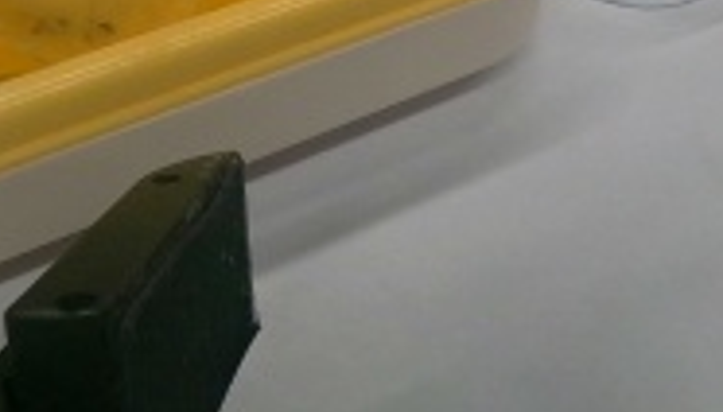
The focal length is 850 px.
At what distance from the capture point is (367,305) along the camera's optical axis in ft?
0.44

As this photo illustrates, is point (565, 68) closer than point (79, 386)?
No

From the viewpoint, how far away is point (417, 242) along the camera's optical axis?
14.1cm

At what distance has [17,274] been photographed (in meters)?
0.14

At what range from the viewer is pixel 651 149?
150mm

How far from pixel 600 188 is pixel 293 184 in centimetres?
5.4

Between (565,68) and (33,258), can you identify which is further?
(565,68)

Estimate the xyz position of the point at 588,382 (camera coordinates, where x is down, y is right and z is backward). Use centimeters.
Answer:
(2.7, 3.5, -12.7)

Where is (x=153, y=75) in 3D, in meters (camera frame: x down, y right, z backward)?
(-0.018, -0.028, -0.117)

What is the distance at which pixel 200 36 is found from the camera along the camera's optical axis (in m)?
0.12

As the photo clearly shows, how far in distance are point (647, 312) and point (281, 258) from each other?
60 millimetres

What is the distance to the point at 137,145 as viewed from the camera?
0.401 feet

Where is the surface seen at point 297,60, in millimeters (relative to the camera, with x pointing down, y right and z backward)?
(-21, -9, -124)

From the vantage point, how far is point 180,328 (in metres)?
0.08

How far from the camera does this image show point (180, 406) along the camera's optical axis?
0.259ft

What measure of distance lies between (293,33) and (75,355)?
66mm

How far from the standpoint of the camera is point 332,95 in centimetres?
13.4

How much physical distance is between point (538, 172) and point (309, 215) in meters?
0.04

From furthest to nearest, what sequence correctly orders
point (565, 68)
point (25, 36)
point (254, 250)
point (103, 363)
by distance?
point (565, 68), point (254, 250), point (25, 36), point (103, 363)

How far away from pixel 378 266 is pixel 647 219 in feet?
0.15

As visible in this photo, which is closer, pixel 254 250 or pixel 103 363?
pixel 103 363

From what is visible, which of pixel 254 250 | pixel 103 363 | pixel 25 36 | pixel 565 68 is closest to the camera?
pixel 103 363
